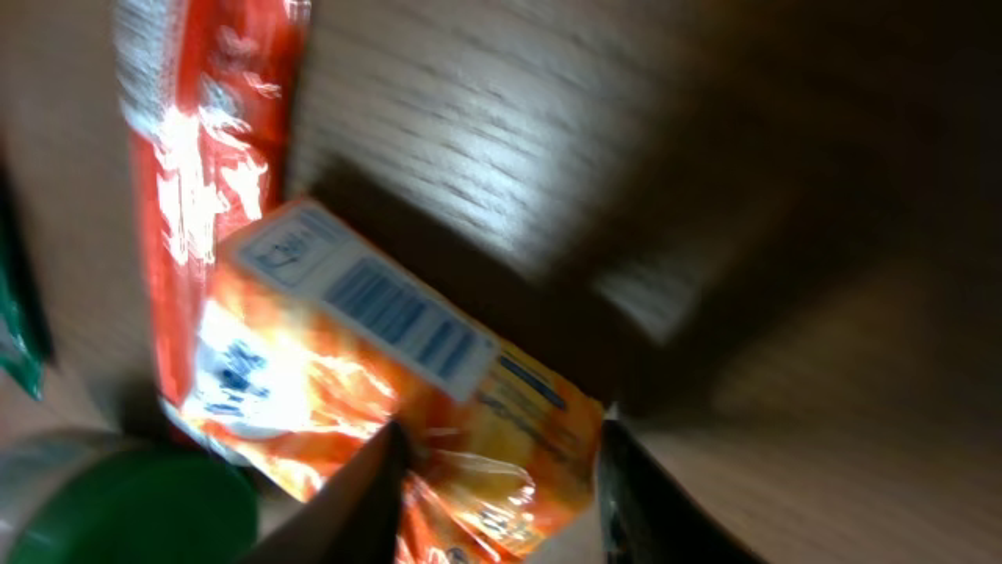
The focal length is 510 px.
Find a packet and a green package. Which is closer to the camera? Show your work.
Packet: pixel (342, 351), depth ≈ 8.3 cm
Green package: pixel (25, 350), depth ≈ 18.3 cm
Compare the depths: 8.3 < 18.3
Answer: packet
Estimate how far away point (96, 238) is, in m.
0.139
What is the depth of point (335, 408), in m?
0.089
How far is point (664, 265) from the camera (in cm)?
7.9
